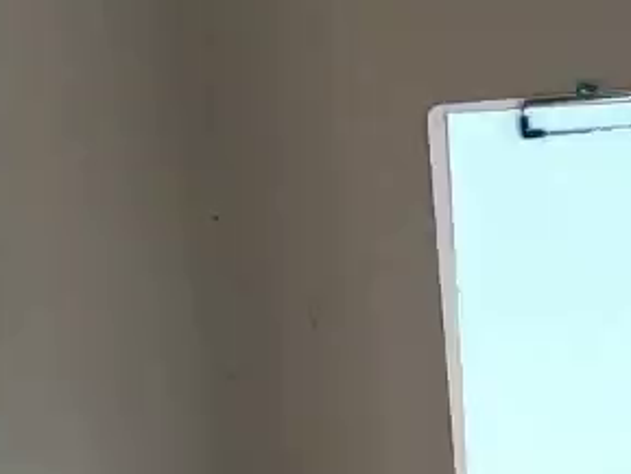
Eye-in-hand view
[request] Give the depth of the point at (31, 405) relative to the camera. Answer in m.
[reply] 0.627 meters.
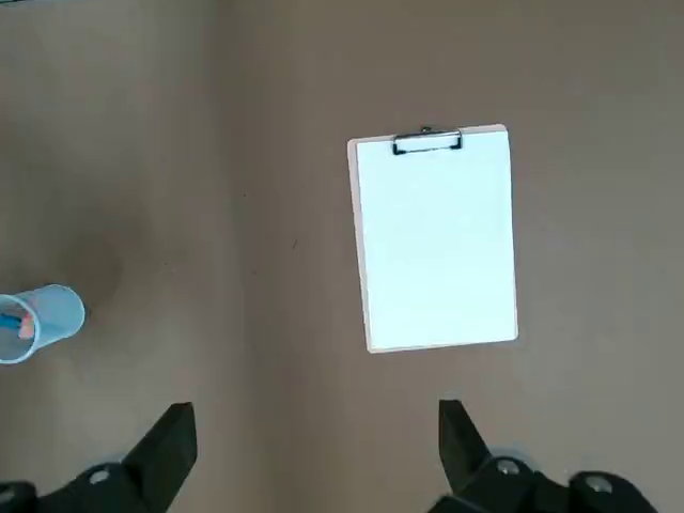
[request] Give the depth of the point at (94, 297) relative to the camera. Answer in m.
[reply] 0.613 meters.
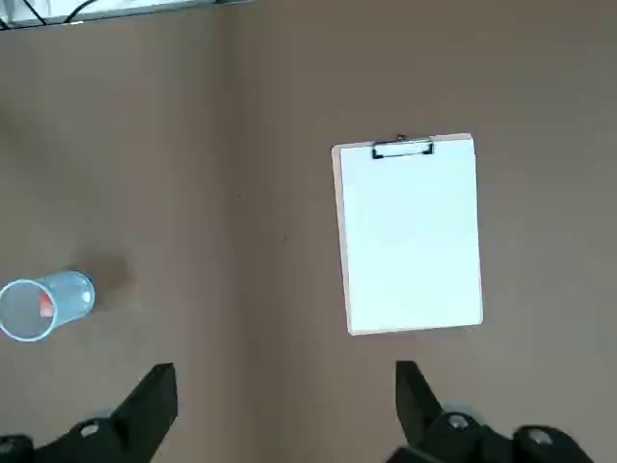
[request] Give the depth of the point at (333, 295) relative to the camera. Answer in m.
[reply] 0.612 meters.
